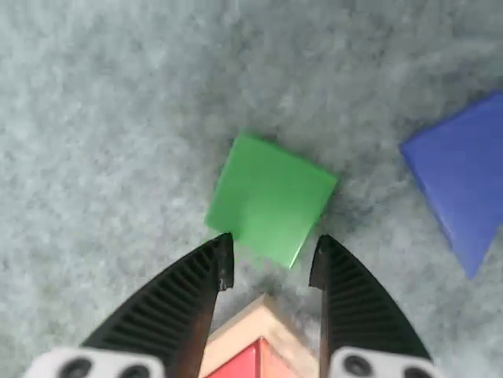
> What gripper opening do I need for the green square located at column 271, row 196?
About 37 millimetres.
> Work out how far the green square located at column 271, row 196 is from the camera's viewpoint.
About 122 millimetres.
